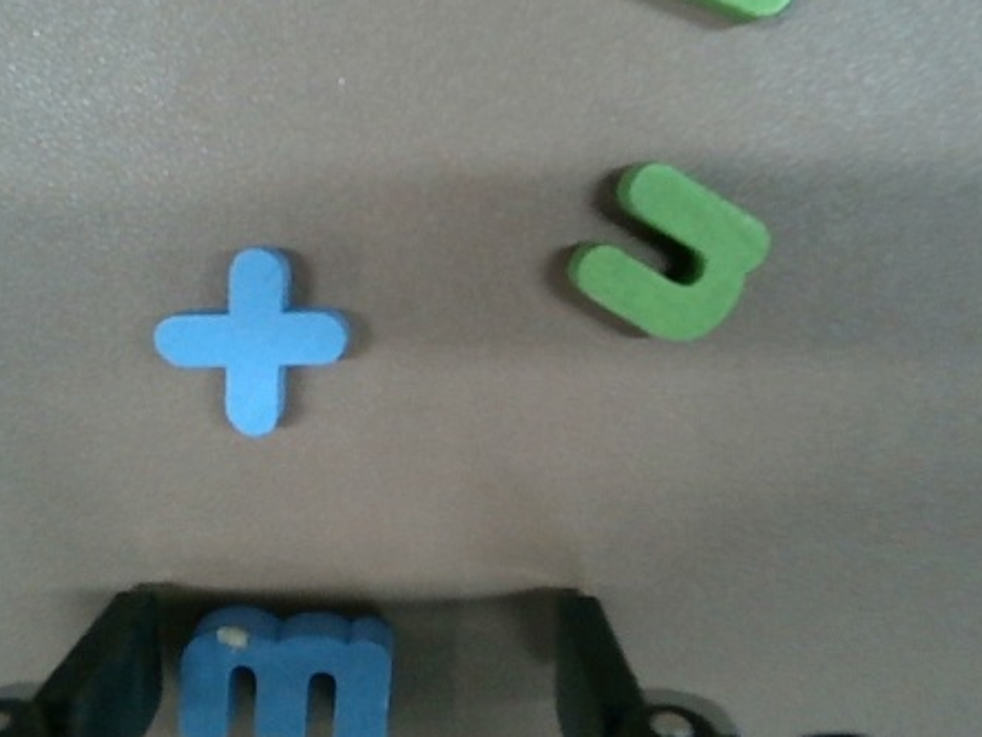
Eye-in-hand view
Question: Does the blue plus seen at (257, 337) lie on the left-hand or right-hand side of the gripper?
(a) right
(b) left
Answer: b

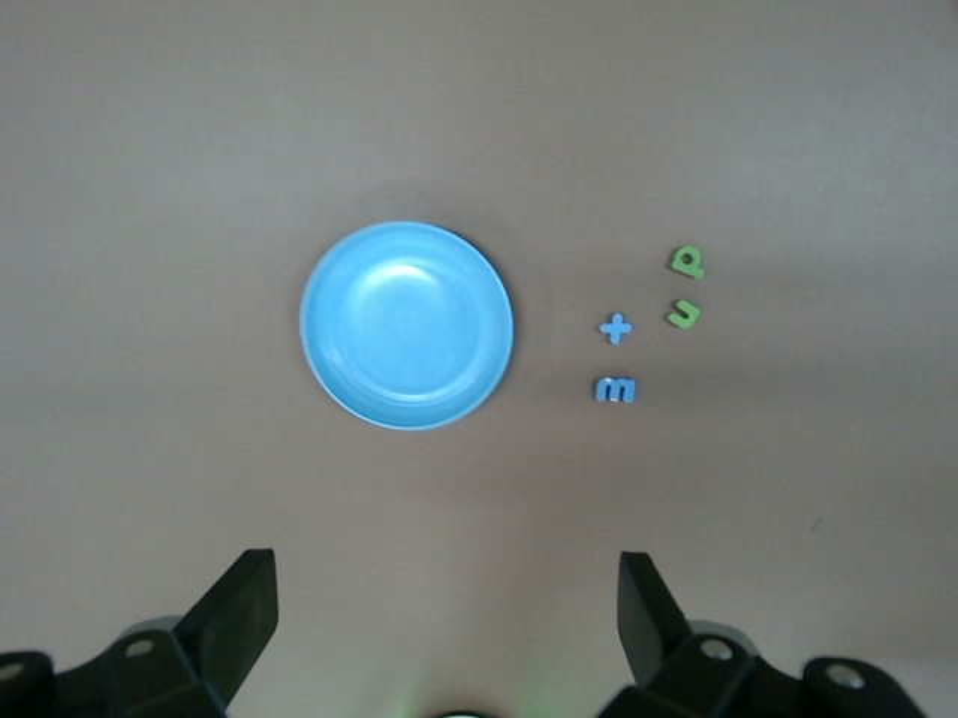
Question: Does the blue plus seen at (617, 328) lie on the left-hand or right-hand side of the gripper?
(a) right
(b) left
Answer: a

